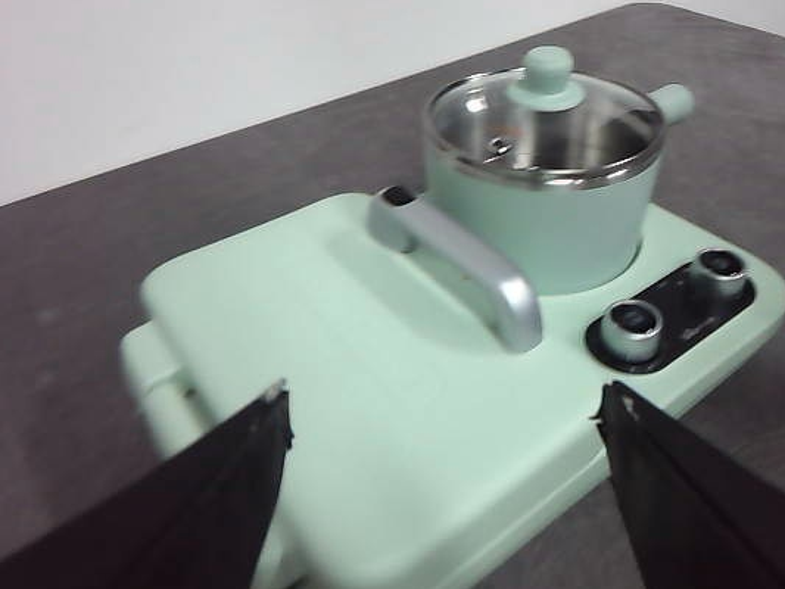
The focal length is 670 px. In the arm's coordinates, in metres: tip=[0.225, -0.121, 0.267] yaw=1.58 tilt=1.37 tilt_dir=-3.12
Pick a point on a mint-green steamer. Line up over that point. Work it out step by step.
Mint-green steamer: pixel (542, 203)
Going straight down, the gripper lands: below the image
Gap right in the image ≈ 0.048 m
Gap up in the image ≈ 0.254 m
Image right, in the arm's axes = (cos(yaw), sin(yaw)) = (cos(1.58), sin(1.58)) = (-0.009, 1.000)
Image up, in the arm's axes = (-sin(yaw), cos(yaw)) = (-1.000, -0.009)
Move = gap right × image right + gap up × image up = 0.048 × (-0.009, 1.000) + 0.254 × (-1.000, -0.009) = (-0.254, 0.046) m
Goal = tip + move = (0.225, -0.121) + (-0.254, 0.046) = (-0.029, -0.075) m
Length of the move = √((-0.254)² + 0.046²) = 0.258 m
Lined up before moving (within 0.02 m)? 0.258 ≥ 0.02, so no
